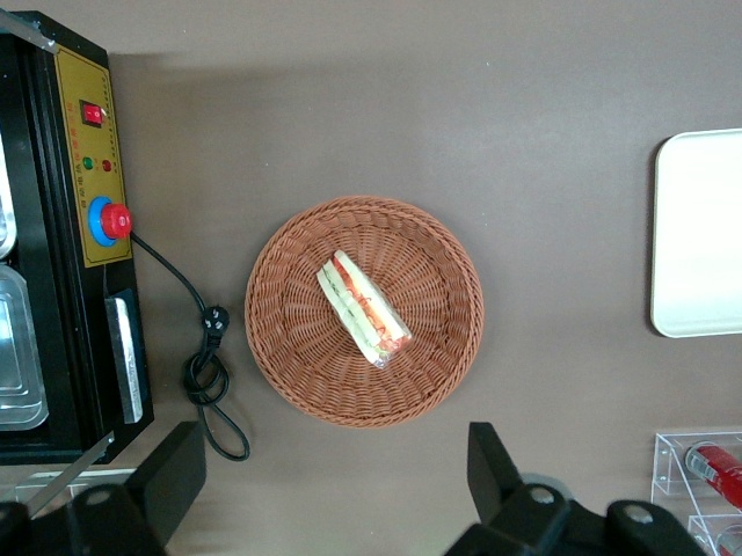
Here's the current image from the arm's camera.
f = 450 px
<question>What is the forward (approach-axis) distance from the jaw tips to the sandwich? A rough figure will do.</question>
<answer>approximately 339 millimeters</answer>
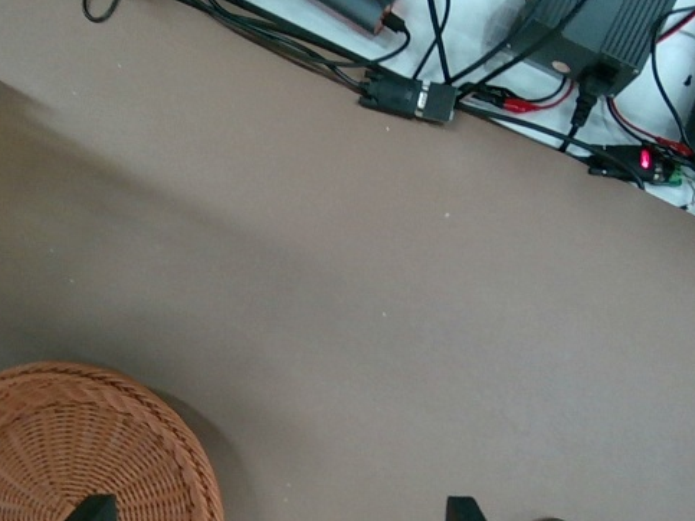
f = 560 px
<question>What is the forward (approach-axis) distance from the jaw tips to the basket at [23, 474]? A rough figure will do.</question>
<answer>approximately 327 millimeters</answer>
